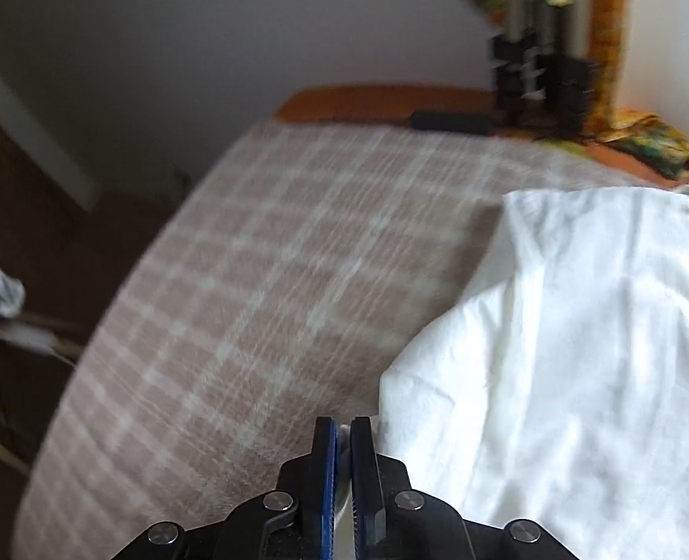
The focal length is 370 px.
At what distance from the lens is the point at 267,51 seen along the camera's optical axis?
0.395m

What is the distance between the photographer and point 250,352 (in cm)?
21.6

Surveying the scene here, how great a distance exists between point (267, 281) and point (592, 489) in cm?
22.3

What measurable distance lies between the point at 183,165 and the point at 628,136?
81.3 centimetres

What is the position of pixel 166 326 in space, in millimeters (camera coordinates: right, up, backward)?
(-132, -31, -252)

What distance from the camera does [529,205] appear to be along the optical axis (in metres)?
0.193

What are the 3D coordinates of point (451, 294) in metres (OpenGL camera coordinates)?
(0.059, -0.007, -0.199)

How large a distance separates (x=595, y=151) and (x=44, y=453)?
1.757 feet

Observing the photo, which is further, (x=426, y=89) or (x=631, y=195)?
(x=426, y=89)

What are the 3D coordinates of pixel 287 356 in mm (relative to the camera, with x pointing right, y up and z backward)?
(-33, -43, -207)

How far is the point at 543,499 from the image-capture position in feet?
0.401

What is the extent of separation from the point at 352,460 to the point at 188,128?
0.702m

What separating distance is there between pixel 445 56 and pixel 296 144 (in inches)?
6.68

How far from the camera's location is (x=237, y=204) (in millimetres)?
304

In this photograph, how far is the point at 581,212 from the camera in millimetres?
184

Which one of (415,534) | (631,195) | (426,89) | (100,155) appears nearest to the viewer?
(415,534)

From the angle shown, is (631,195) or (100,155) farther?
(100,155)

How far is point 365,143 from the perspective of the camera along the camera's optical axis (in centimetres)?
29.8

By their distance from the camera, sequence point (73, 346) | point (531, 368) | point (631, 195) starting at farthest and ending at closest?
point (73, 346) → point (631, 195) → point (531, 368)

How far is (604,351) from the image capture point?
14.9 cm

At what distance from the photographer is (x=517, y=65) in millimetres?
232

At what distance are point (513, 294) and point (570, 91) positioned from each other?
192 millimetres
